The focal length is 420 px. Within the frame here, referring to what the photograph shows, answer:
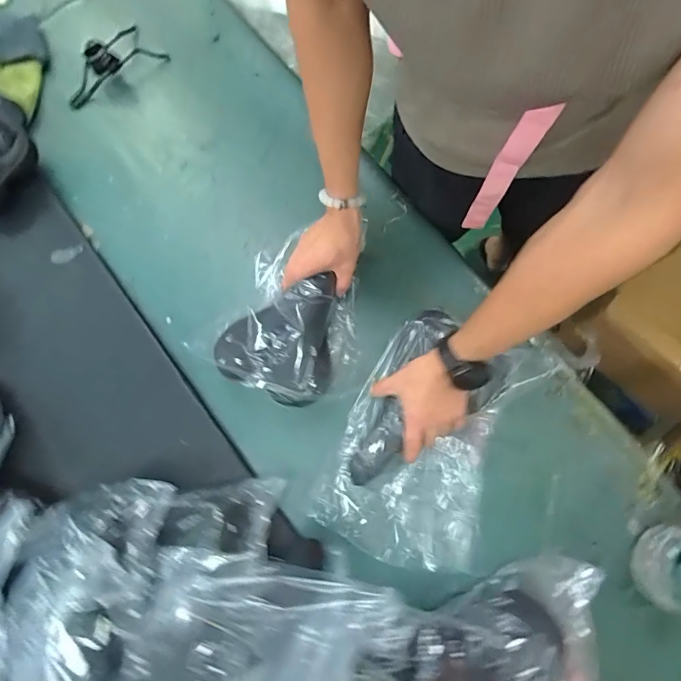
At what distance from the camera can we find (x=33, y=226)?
0.675 meters

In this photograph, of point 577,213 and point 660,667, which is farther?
point 660,667

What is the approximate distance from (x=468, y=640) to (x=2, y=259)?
2.775ft

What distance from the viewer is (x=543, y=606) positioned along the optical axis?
0.545 meters

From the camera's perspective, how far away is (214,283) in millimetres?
675

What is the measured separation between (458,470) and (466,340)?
234 mm

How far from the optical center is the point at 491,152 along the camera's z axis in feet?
1.702

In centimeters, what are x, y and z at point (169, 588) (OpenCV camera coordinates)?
(-17.6, 25.6, 43.3)

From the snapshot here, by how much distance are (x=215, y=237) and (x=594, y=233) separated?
0.544 metres

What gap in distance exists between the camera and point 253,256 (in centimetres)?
68.1

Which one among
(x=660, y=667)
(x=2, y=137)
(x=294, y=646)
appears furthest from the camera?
(x=2, y=137)

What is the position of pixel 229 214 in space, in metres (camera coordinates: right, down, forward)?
(-0.181, -0.206, 0.697)

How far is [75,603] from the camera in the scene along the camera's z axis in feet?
1.333

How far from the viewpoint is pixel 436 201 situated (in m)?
0.655

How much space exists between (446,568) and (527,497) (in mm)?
152

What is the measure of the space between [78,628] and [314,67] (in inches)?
23.46

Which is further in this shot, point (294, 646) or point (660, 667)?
point (660, 667)

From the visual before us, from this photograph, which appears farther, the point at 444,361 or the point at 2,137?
the point at 2,137

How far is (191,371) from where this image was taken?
63.9cm

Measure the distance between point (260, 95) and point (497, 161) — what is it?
444mm

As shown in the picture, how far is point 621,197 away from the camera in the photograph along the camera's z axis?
1.006ft

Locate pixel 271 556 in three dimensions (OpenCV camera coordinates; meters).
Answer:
(-0.087, 0.272, 0.530)

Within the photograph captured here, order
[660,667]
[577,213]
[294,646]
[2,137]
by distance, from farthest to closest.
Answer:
[2,137] > [660,667] > [294,646] > [577,213]
